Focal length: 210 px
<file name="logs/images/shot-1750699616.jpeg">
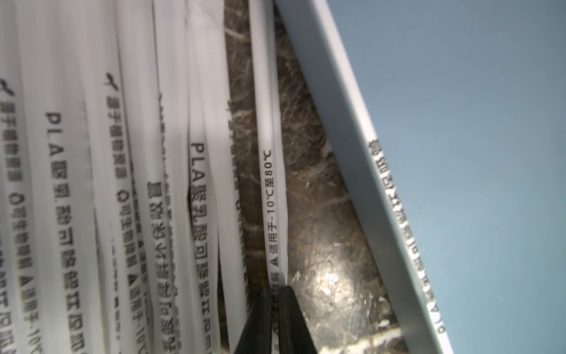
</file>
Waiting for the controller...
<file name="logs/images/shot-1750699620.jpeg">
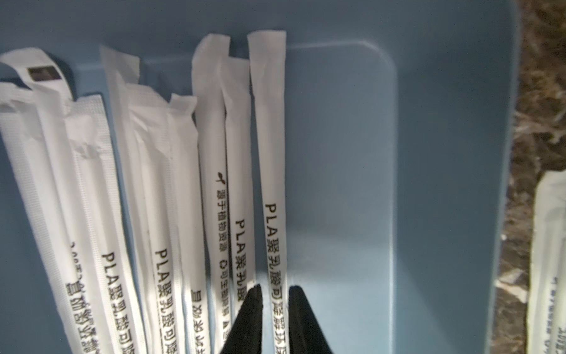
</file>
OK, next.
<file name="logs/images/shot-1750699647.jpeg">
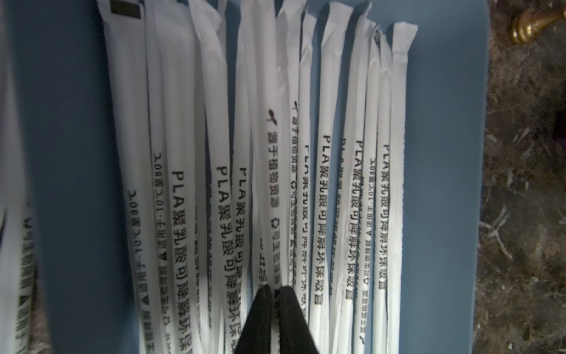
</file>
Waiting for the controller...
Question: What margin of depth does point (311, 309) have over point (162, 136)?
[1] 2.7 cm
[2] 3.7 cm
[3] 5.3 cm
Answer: [2]

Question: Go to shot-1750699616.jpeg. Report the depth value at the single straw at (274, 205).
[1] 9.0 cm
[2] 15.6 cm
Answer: [1]

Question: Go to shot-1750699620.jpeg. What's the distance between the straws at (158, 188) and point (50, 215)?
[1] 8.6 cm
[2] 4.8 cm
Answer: [2]

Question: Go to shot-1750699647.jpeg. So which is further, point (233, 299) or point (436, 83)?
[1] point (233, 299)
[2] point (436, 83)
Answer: [2]

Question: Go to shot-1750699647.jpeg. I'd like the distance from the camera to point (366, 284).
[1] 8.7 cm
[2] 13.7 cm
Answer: [2]

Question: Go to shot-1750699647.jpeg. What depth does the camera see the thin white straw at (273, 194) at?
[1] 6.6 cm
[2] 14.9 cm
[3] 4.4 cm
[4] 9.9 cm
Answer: [4]

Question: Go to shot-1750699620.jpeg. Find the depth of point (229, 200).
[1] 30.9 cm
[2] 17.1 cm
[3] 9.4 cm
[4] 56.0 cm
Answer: [3]

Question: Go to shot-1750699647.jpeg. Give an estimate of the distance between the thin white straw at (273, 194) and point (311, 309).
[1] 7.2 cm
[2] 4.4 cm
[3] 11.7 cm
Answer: [1]

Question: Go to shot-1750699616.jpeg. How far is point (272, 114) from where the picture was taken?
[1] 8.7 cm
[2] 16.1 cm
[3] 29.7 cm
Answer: [1]

